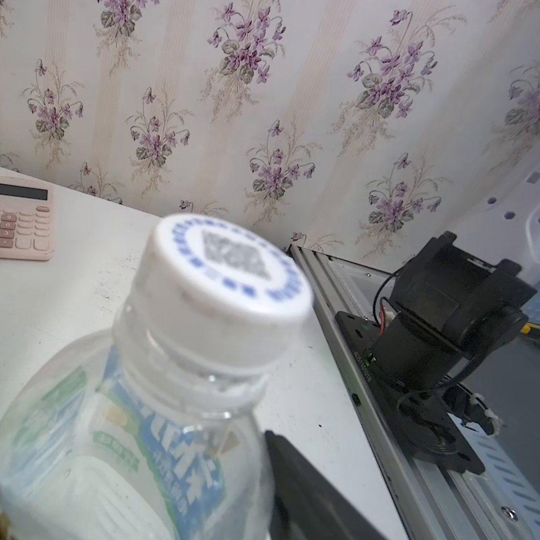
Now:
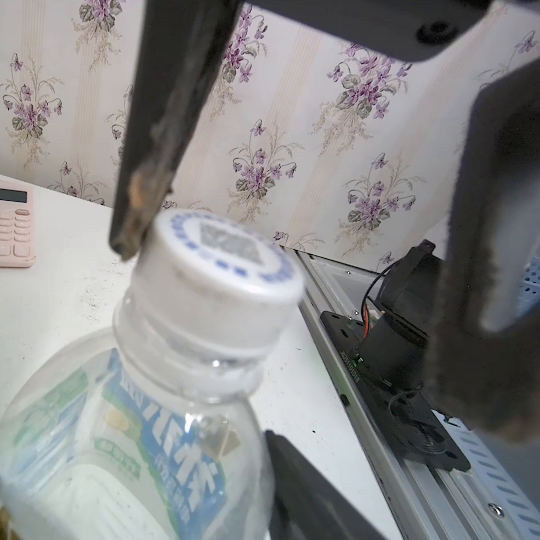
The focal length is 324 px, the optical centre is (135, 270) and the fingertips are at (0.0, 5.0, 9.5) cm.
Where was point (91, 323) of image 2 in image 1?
[104, 313]
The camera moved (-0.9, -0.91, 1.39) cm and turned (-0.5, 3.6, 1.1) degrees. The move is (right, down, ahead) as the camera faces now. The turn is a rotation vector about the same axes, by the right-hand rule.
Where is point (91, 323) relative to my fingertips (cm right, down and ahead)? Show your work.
In image 1: (104, 313)
Lens distortion: small, but non-square pixels can throw off triangulation
Estimated depth ≈ 33.6 cm
Right of the camera ≈ -4.5 cm
Down from the camera ≈ 5.1 cm
From the fingertips = (right, down, depth) - fingertips = (-4.5, 5.1, 33.6) - (0.0, 5.0, 9.5) = (-4.5, 0.1, 24.1) cm
Is that point where the fingertips would close? no
